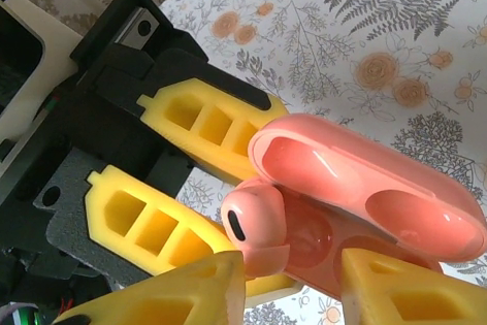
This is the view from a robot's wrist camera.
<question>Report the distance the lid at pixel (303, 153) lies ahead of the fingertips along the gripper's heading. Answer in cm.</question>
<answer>1.5 centimetres.</answer>
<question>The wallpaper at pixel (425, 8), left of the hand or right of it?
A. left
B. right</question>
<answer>B</answer>
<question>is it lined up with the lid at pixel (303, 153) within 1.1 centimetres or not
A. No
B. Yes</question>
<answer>A</answer>
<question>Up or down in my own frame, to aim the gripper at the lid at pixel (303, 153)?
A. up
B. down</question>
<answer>A</answer>
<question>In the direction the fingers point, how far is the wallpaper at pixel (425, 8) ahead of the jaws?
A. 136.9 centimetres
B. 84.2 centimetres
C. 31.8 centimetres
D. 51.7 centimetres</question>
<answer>C</answer>
